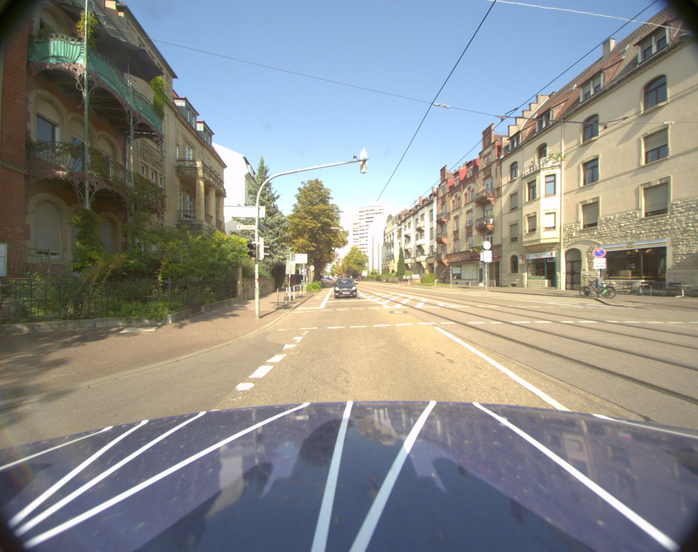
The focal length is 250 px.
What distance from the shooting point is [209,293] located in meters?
10.3

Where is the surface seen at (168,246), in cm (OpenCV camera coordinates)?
(-839, -149, 1130)

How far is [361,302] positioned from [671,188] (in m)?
20.2

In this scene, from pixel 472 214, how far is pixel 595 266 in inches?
817

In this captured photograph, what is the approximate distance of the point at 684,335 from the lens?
651 cm

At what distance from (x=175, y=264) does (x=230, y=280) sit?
2.64 metres

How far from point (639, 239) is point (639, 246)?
48cm

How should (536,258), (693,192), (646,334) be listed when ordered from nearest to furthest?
(646,334)
(693,192)
(536,258)

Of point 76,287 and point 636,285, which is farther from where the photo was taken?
point 636,285

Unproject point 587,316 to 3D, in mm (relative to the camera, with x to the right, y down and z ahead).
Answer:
(9467, 1501, 9772)

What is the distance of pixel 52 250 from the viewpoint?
994 cm

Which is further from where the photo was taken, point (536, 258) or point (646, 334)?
point (536, 258)

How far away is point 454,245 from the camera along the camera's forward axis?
39.4 m

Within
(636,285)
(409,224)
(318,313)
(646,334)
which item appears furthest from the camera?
(409,224)

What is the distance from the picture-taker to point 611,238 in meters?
18.1

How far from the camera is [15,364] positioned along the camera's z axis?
4607 millimetres

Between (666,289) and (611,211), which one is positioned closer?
(666,289)

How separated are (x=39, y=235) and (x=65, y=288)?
4.89 m

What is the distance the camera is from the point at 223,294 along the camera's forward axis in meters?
12.2

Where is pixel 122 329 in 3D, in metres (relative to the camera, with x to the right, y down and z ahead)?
(-6.50, 1.45, 6.98)

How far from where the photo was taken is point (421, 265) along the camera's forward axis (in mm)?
51930

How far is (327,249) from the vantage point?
47609 millimetres

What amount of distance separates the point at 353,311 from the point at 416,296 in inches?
362
